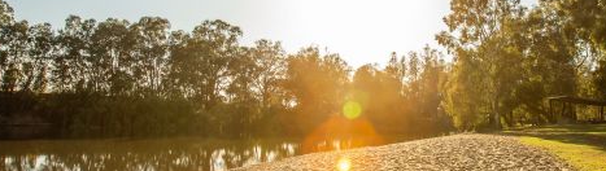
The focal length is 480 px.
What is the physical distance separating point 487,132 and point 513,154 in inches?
903

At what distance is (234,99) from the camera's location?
7795 centimetres

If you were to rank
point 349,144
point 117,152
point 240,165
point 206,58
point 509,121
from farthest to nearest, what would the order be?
1. point 206,58
2. point 509,121
3. point 349,144
4. point 117,152
5. point 240,165

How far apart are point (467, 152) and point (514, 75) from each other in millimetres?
31106

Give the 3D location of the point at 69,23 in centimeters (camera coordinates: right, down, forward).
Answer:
(-3509, -926, 7716)

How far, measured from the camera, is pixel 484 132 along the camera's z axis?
42021 mm

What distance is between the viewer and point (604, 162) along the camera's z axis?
49.1 ft

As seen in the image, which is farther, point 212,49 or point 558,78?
point 212,49

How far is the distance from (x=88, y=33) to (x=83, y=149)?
136 ft

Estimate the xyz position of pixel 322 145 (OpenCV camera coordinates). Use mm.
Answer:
(1996, 5952, 46907)

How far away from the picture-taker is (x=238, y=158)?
1313 inches

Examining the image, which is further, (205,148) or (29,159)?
(205,148)

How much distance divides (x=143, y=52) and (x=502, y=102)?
53225 mm

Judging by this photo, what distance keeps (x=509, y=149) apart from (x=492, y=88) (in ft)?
92.7

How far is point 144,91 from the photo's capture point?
7420cm

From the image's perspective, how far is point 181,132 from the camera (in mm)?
68181

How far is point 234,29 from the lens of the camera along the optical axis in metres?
81.7

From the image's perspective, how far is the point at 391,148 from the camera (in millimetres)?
27656

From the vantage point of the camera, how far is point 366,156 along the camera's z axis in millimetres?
23603

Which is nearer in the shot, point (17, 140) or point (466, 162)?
point (466, 162)

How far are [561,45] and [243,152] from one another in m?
37.3

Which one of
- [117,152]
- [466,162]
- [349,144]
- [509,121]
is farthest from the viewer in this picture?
[509,121]

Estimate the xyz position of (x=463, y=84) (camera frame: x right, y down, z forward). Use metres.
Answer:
(17.29, -0.08, 49.78)
